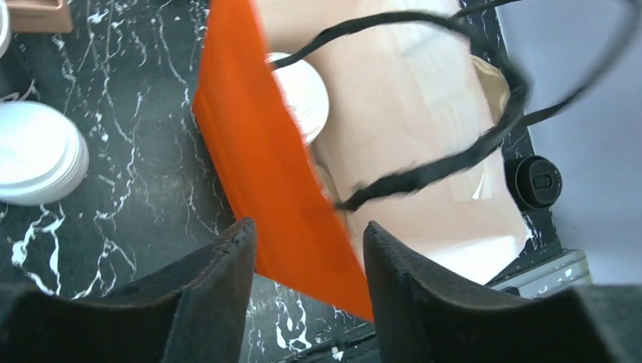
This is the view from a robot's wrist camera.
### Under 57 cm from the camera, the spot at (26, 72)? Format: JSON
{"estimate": true}

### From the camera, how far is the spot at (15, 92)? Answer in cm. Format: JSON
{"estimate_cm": 30.4}

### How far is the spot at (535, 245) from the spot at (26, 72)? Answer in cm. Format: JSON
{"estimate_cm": 73.3}

